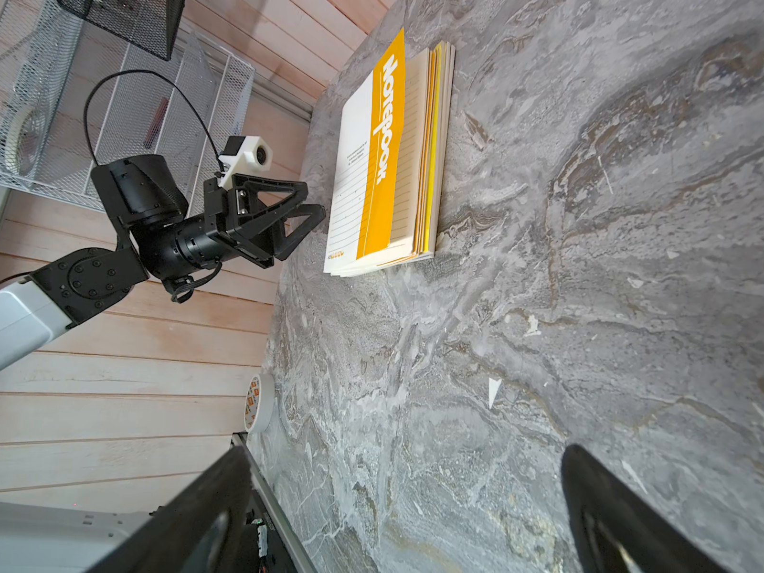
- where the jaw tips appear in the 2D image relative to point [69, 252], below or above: below
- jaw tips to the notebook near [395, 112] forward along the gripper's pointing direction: 30.3 cm
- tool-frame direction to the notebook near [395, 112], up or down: up
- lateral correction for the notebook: left: 1.6 cm
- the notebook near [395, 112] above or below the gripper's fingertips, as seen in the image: above
